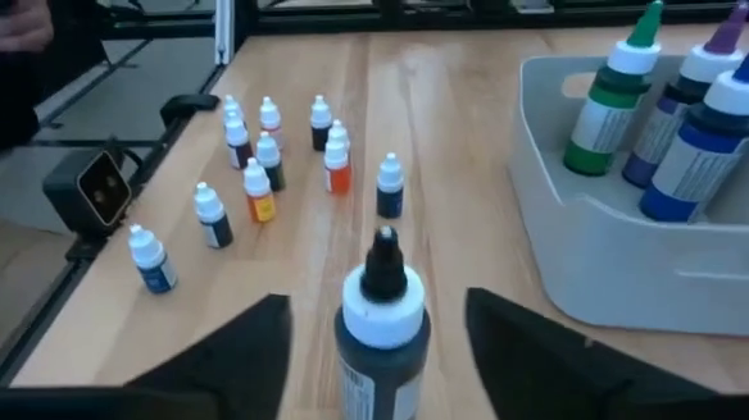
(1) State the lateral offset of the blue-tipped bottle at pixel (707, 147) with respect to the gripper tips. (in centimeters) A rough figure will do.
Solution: About 20 cm right, I think.
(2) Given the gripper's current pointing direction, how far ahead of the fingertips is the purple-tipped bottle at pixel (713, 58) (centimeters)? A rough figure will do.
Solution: Around 17 cm forward.
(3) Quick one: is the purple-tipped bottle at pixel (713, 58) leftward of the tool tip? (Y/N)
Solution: N
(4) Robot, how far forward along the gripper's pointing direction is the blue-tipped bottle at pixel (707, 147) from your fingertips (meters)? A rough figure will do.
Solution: 0.15 m more.
